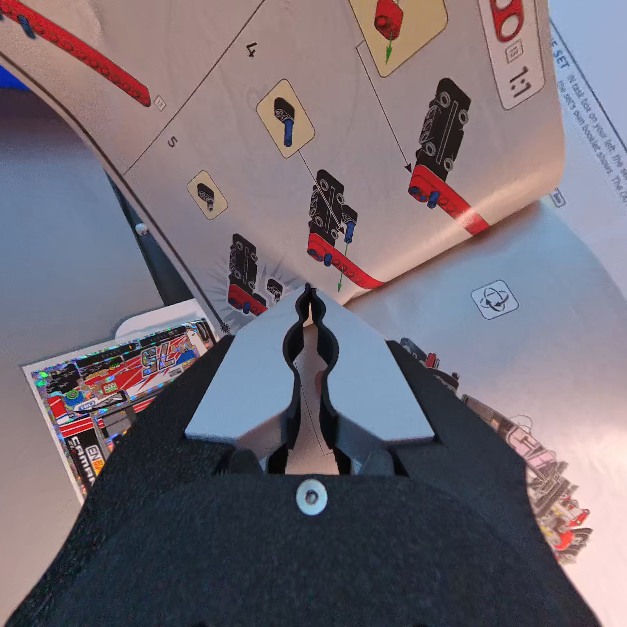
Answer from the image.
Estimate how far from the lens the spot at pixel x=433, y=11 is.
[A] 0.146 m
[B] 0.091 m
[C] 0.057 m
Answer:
[B]
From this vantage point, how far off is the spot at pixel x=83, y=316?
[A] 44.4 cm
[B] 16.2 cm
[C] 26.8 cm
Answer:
[C]
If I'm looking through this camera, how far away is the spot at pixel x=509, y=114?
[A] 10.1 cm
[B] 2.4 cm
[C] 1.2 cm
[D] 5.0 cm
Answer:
[A]
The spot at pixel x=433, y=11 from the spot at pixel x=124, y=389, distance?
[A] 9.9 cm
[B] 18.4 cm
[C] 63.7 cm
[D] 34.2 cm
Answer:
[D]
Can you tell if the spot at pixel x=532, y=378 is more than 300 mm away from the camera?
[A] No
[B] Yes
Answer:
[A]
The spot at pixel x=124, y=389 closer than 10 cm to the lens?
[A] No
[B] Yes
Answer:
[A]
